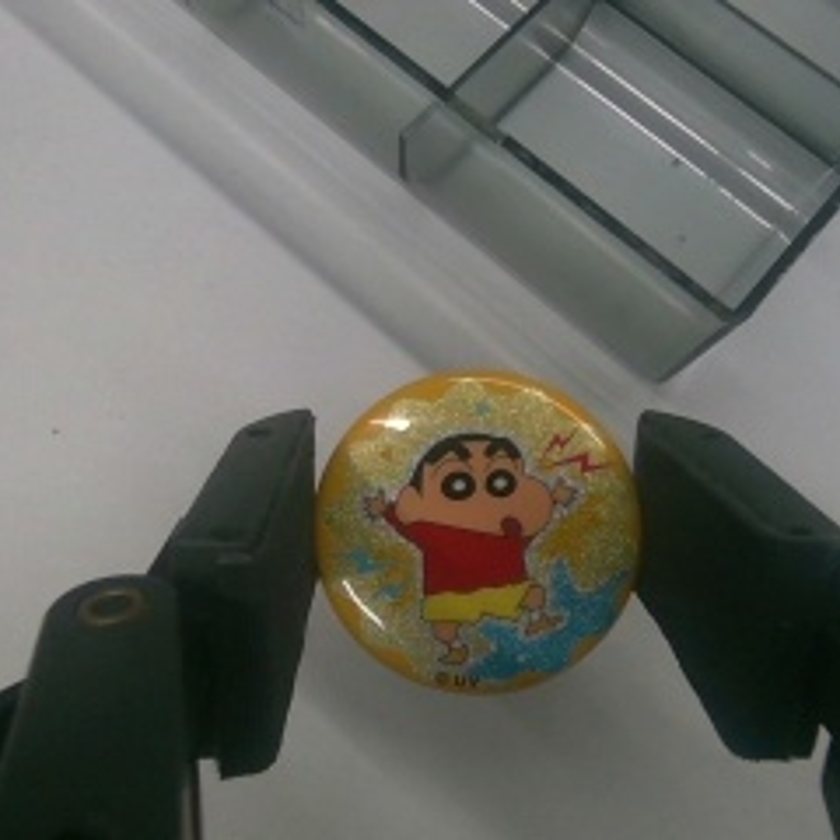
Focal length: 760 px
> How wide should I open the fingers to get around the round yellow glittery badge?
~3.6 centimetres
